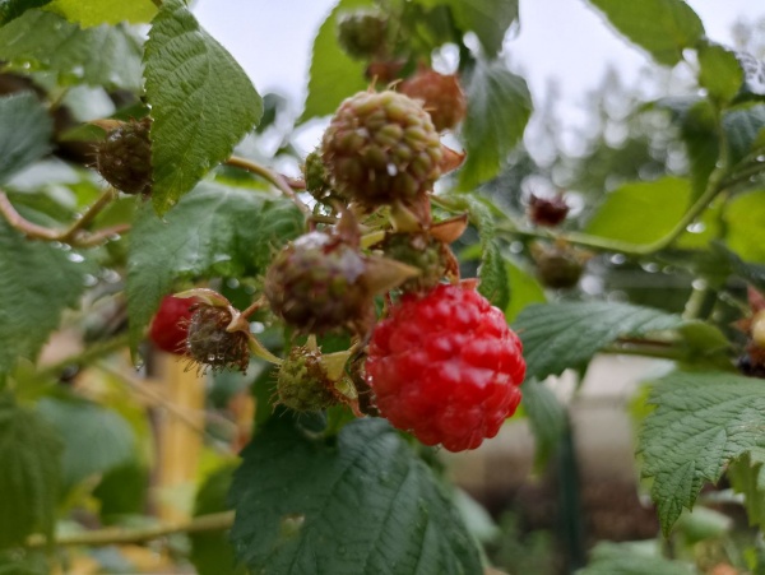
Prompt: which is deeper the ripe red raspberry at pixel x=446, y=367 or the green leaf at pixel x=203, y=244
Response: Probably the green leaf.

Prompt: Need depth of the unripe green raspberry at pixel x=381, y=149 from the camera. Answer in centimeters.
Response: 15.0 centimeters, roughly.

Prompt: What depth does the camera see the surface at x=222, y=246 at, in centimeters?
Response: Its depth is about 19.3 centimeters.

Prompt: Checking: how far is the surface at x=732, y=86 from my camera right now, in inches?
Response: About 8.4 inches from the camera.

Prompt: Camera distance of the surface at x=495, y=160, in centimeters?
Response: Estimated at 23.3 centimeters.

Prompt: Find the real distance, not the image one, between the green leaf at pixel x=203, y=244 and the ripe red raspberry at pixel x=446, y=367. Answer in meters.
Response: 0.054 meters

